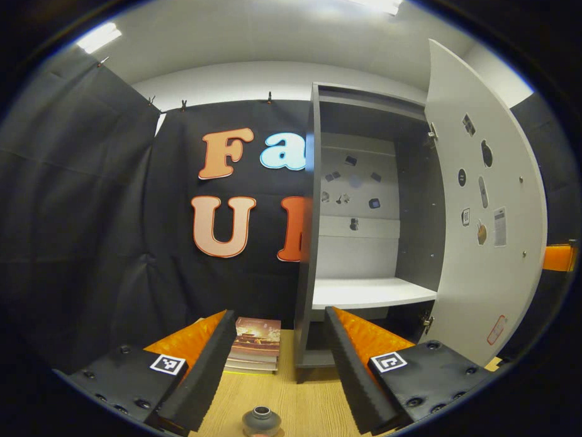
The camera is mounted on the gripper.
Report the point-to-point distance between pixel (408, 291) and pixel (348, 187). I need it in inches. Roughly is fine.
Answer:
18
From where this photo was taken, how far away is pixel (166, 305)? I need it in inches. Roughly is fine.
Answer:
32
Looking at this photo, what's the depth of pixel (282, 181)? I need it in inches. Roughly is fine.
Answer:
35
